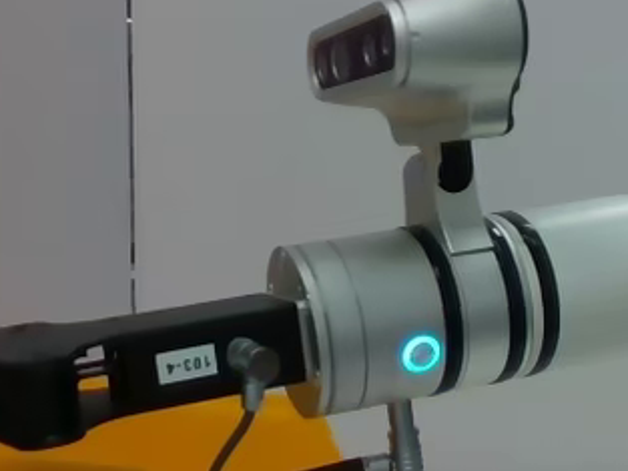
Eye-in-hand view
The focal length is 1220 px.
<question>Estimate the true distance between pixel (386, 133) and pixel (283, 7). Measure in m. Answer in JSON.</question>
<answer>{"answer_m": 0.112}</answer>
<question>What is the direct line distance between pixel (283, 403) and pixel (444, 411) (m)? Answer in JSON.</question>
<answer>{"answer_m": 0.305}</answer>
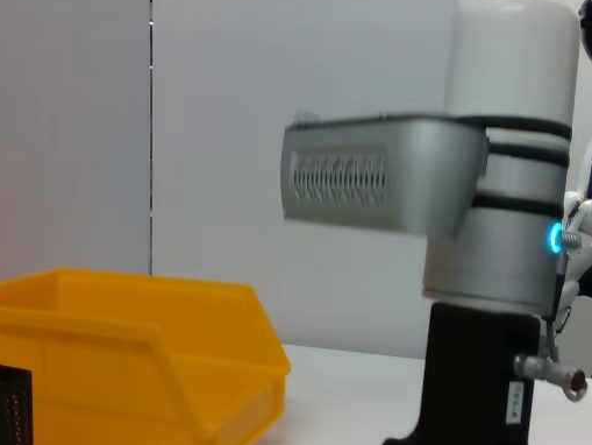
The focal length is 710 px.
<question>Estimate the true distance between pixel (282, 437) and pixel (164, 138). Measure in m. Answer in JSON.</question>
<answer>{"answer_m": 0.439}</answer>
<question>What is the direct line distance between pixel (346, 79) and pixel (120, 91) (m)? Answer in JSON.</question>
<answer>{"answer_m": 0.260}</answer>
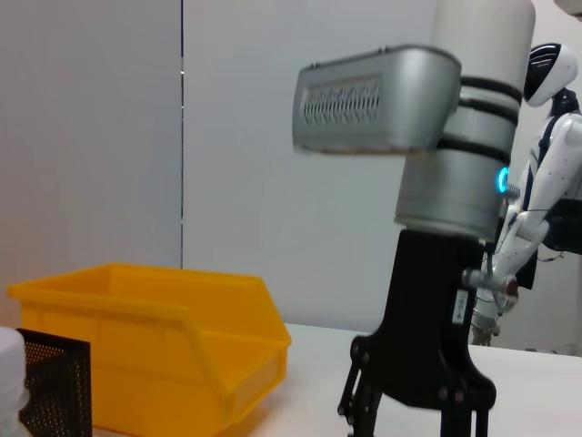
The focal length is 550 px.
<question>Estimate the true distance between pixel (191, 412) and pixel (117, 384). Measure in m. Answer in JSON.</question>
<answer>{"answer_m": 0.072}</answer>
<question>What is the direct line distance between pixel (60, 88) and pixel (162, 358) (m)? Answer in JSON.</question>
<answer>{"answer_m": 0.345}</answer>
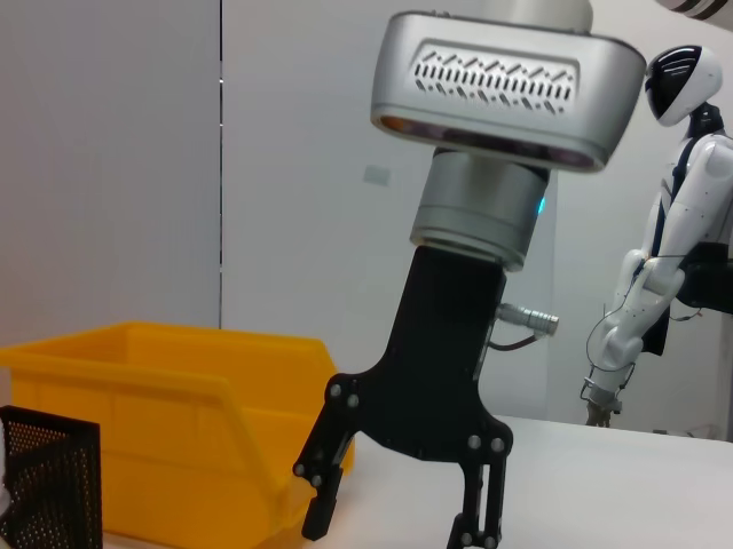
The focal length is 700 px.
<question>Estimate the true distance between pixel (727, 183) and pixel (163, 365). Measure in m. Answer in JSON.</question>
<answer>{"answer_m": 1.394}</answer>
<question>What is the direct line distance between pixel (359, 504) and pixel (243, 366) (m)? Answer in JSON.</question>
<answer>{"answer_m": 0.141}</answer>
